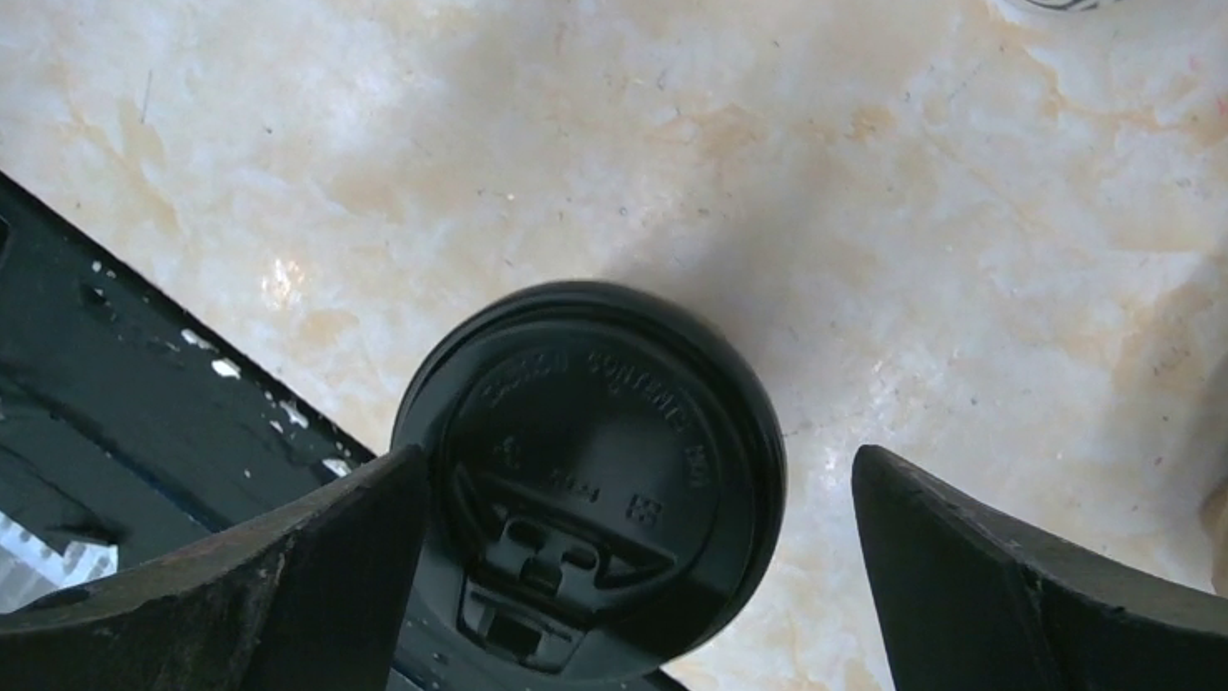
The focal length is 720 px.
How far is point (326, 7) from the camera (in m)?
0.256
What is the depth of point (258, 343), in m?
0.279
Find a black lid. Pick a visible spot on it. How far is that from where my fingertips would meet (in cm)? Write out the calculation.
Where the fingertips would meet: pixel (640, 459), depth ≈ 14.9 cm
Black lid: pixel (588, 413), depth ≈ 14.8 cm
Forward = object depth − fingertip depth = 14.8 − 14.9 = -0.1 cm
Right of the fingertips ≈ -1.1 cm
Down from the fingertips ≈ -0.9 cm
Total distance = √(forward² + right² + down²) = √((-0.1)² + (-1.1)² + (-0.9)²) = 1.4 cm
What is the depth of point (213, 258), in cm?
27.5
